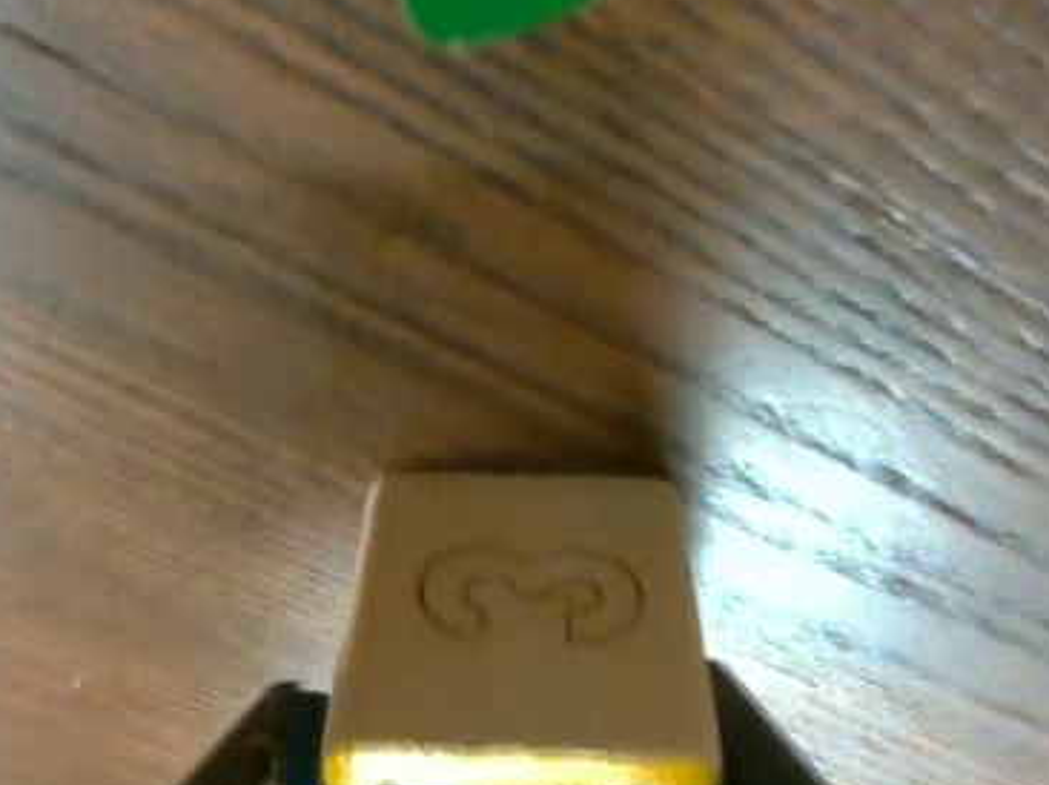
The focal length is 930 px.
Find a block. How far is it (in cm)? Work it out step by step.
Pixel: (523, 726)
Endpoints: (333, 696), (709, 696)
Apparent size = 709 − 333 = 376 px
Actual size ≈ 2.9 cm
Depth = focal length × actual size / apparent size = 930 × 2.9 / 376 = 7.2 cm
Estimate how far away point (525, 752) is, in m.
0.068
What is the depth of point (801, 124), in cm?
6.6
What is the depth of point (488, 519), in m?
0.085
